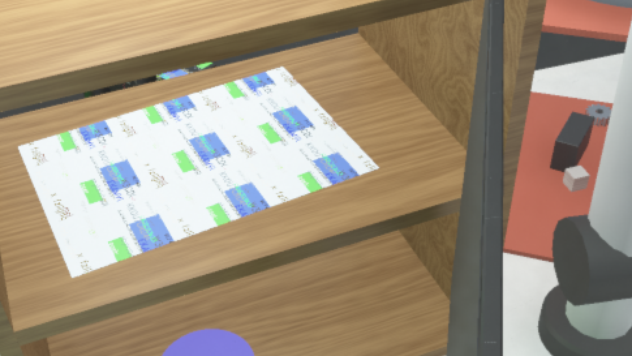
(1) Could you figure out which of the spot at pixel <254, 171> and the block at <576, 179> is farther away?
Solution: The block at <576, 179>.
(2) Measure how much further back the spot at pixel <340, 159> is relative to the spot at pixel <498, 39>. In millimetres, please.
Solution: 325mm.
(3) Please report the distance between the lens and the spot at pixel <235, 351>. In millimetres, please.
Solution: 868mm.
